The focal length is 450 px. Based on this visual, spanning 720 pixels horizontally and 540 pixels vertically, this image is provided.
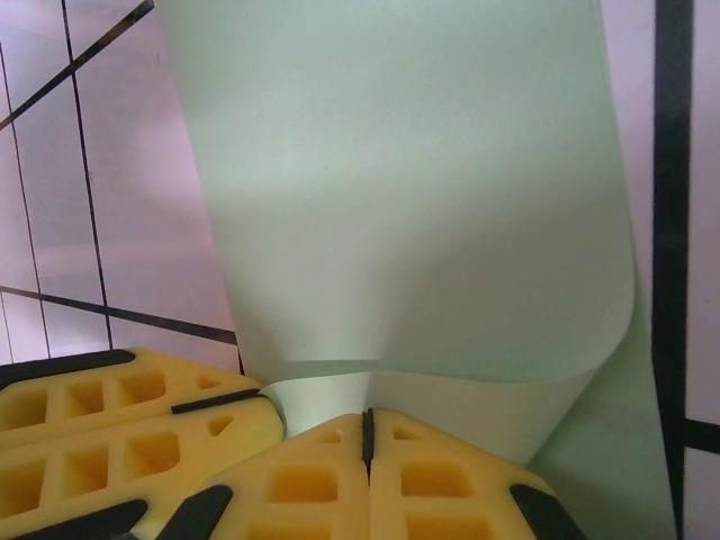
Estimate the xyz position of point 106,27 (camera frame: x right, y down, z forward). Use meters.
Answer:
(-0.088, -0.086, 0.153)

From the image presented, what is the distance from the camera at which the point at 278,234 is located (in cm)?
10.8

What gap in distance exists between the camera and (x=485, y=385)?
7.8 centimetres

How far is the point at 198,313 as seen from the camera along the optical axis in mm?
139

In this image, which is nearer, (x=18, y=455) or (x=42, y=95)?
(x=18, y=455)

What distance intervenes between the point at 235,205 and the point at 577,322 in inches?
3.42

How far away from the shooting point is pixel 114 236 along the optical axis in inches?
6.83

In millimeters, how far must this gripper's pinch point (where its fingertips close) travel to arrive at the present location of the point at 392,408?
8

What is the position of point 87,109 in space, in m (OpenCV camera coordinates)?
(-0.107, -0.065, 0.173)

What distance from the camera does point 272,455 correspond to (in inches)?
2.85

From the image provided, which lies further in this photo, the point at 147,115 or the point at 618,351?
the point at 147,115

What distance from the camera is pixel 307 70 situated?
9.5cm

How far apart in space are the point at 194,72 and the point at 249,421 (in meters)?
0.094

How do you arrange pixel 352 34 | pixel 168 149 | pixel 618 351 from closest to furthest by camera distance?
pixel 618 351
pixel 352 34
pixel 168 149

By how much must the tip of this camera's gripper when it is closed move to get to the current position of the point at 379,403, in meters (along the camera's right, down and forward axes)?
(0.002, -0.007, 0.002)

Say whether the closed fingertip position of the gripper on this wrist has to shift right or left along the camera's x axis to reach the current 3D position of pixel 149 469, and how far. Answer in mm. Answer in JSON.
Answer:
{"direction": "left", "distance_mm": 48}

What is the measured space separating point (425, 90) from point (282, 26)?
0.041 meters

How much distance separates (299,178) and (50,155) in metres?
0.176

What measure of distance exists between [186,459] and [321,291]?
4.5 cm

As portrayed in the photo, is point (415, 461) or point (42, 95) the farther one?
point (42, 95)

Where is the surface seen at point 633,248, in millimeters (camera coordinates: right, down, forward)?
(37, -4, 60)

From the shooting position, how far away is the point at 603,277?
63 millimetres

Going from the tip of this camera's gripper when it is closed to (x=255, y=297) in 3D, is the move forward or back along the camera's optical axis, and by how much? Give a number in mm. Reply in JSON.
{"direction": "forward", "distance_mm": 25}

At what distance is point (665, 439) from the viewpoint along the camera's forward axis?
0.061 meters

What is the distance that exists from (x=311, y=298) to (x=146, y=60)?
0.321ft

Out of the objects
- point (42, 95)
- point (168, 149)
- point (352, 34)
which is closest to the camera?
point (352, 34)

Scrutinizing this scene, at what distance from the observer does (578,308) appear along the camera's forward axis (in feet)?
0.217
